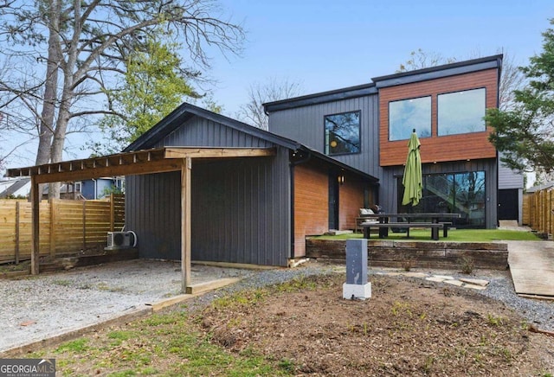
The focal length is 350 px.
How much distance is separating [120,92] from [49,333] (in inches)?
467

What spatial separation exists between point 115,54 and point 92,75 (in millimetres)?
1466

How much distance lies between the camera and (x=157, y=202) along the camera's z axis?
9.60 metres

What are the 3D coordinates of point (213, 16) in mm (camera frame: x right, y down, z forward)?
(-2765, -7468, 15305)

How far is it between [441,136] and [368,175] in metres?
2.60

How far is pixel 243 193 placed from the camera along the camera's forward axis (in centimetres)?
828

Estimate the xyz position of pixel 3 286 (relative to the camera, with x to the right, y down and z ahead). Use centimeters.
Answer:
(-490, 176, 632)

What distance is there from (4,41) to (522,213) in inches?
866

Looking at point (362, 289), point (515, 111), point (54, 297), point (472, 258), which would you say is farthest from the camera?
point (515, 111)

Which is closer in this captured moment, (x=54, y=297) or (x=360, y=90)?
(x=54, y=297)

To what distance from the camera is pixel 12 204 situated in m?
8.48

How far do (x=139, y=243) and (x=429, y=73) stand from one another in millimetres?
10400

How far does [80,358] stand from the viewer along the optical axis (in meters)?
3.12

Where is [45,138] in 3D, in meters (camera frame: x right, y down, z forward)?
(-8.24, -1.77, 12.53)

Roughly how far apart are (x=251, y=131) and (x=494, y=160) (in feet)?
25.8

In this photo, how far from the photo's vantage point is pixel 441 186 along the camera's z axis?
1157 cm

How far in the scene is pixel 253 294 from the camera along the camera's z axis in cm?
516

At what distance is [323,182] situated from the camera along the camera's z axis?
9.60 metres

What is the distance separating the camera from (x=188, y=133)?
9.26m

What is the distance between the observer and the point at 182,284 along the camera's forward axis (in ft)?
18.4

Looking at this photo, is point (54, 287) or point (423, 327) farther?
point (54, 287)

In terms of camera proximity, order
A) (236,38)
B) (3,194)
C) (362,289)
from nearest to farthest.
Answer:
(362,289) < (236,38) < (3,194)

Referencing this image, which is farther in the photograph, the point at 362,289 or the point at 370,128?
the point at 370,128
